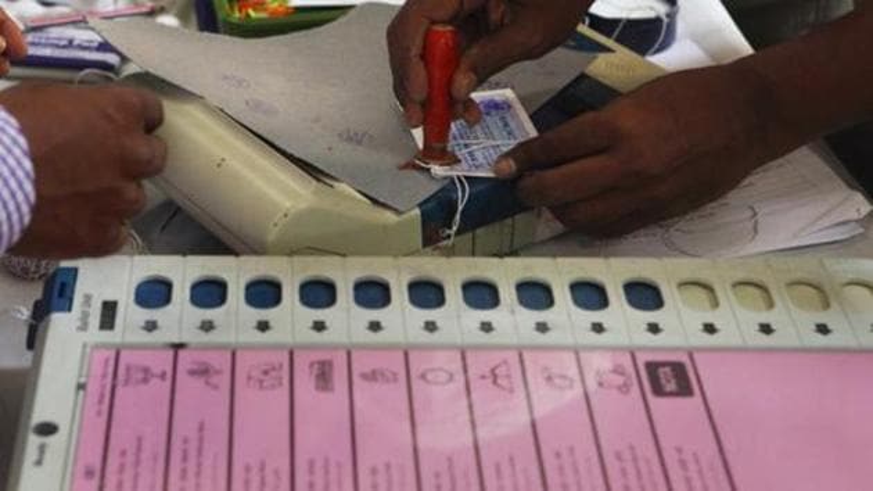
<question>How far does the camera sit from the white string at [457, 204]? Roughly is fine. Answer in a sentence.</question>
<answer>The white string at [457, 204] sits 112 cm from the camera.</answer>
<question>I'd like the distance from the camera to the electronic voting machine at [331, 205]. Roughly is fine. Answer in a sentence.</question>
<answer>Along the camera's viewing axis, the electronic voting machine at [331, 205] is 108 cm out.</answer>
